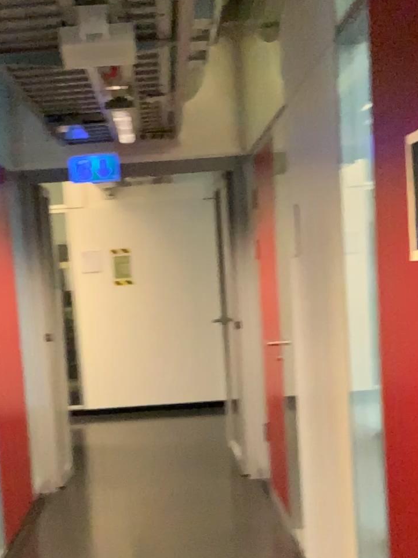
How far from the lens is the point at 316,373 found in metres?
3.36

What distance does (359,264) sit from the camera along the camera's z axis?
2.92 metres

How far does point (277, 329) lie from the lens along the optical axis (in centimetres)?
455

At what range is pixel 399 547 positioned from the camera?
228 centimetres

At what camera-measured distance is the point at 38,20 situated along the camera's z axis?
3017 millimetres

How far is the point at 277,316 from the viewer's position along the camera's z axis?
4516 mm

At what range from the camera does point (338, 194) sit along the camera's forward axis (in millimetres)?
3015

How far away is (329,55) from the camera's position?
10.2 feet
